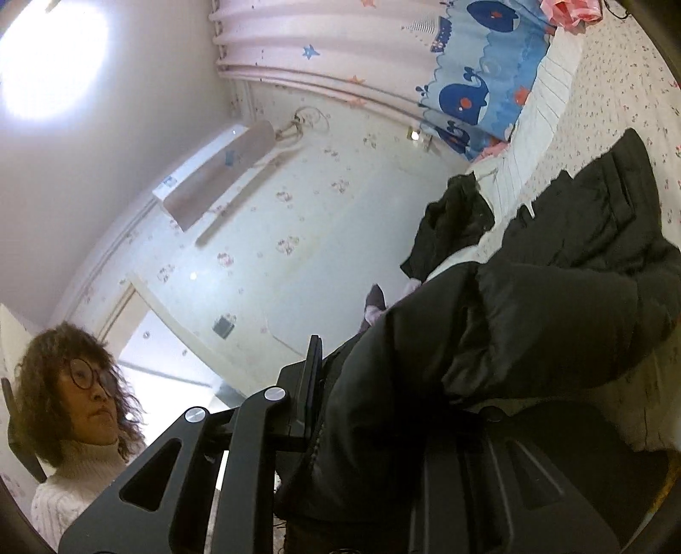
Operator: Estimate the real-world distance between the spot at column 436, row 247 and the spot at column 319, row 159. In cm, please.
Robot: 113.9 centimetres
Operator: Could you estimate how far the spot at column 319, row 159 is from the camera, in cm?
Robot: 176.4 centimetres
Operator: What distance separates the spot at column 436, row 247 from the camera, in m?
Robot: 1.082 metres
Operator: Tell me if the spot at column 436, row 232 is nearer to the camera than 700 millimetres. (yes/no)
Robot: no
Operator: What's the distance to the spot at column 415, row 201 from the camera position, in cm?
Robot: 156.3 centimetres
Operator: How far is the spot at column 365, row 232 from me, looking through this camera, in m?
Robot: 1.478 metres
